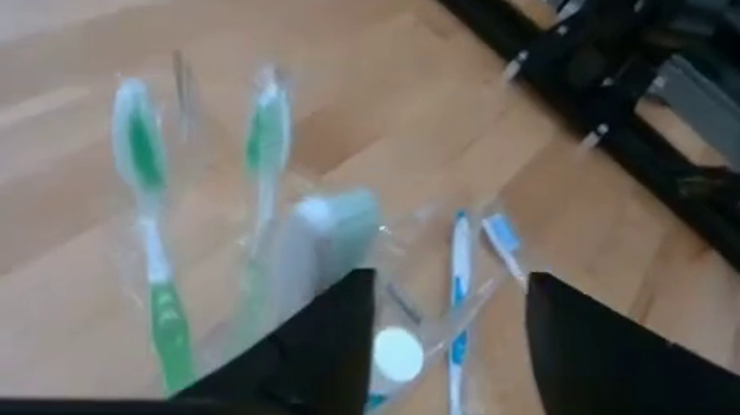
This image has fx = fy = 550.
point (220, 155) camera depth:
14.3 inches
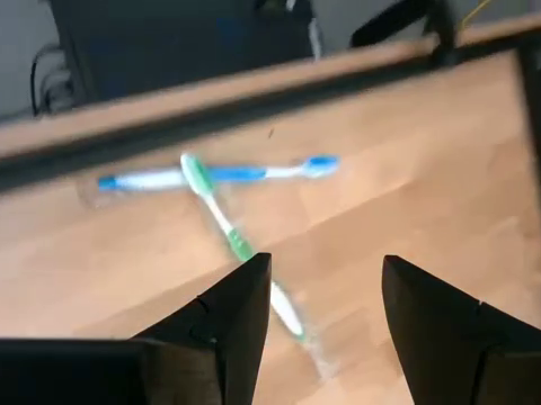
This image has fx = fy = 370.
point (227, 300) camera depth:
2.9 inches
